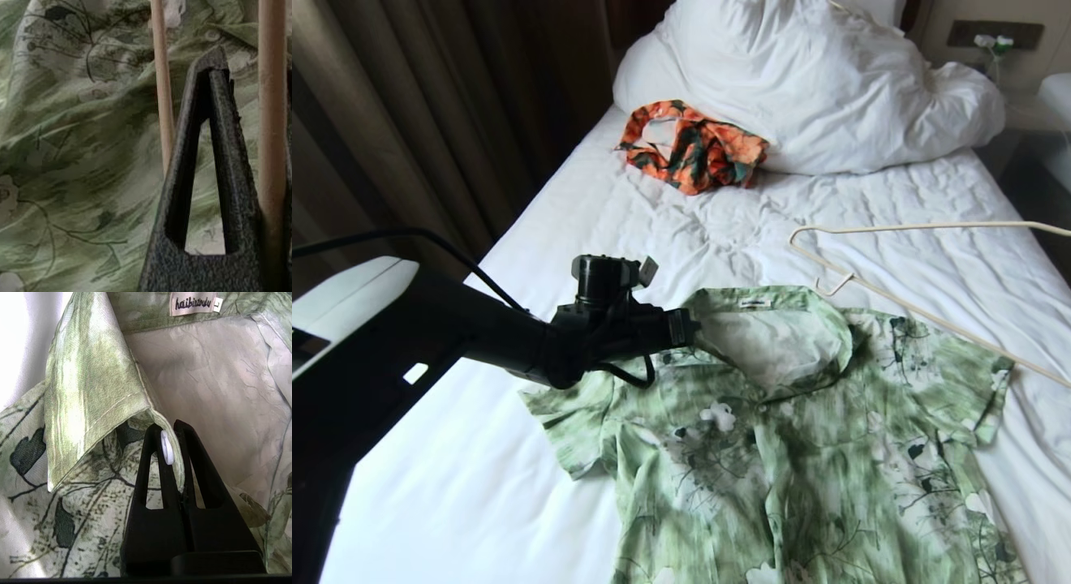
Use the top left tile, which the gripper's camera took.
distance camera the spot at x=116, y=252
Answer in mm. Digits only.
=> 420
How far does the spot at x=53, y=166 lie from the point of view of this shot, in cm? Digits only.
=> 45.1
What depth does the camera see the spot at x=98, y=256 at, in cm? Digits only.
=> 42.3
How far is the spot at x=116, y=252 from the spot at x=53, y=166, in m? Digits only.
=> 0.080
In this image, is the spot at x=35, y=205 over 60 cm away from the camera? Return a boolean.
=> False
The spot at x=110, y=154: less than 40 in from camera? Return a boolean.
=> True
